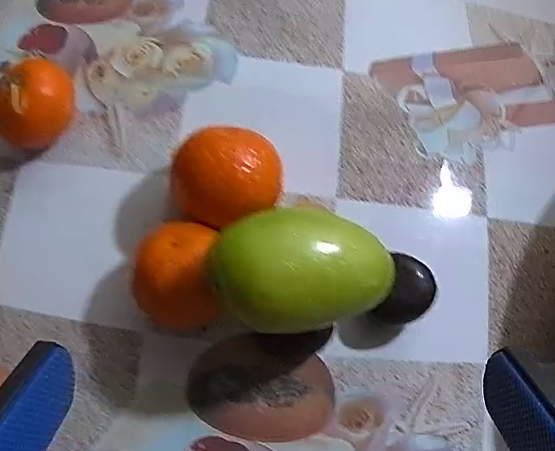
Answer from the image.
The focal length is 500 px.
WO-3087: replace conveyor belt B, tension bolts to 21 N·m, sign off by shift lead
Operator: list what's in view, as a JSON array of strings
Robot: ["green oval fruit", "orange round fruits", "dark rounded objects", "patterned table surface", "blue-and-black gripper fingers"]
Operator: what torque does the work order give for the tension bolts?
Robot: 21 N·m
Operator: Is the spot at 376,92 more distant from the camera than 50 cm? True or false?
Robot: False
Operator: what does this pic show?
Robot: A green oval fruit sits against orange fruits and dark rounded objects on a checkered, printed surface, with gripper fingers at the lower corners.
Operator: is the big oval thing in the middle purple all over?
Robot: No, the big oval thing in the middle is green.
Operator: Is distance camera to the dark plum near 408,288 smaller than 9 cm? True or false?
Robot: False
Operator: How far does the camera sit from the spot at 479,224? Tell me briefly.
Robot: The z-distance from the camera to the spot at 479,224 is 19.7 cm.
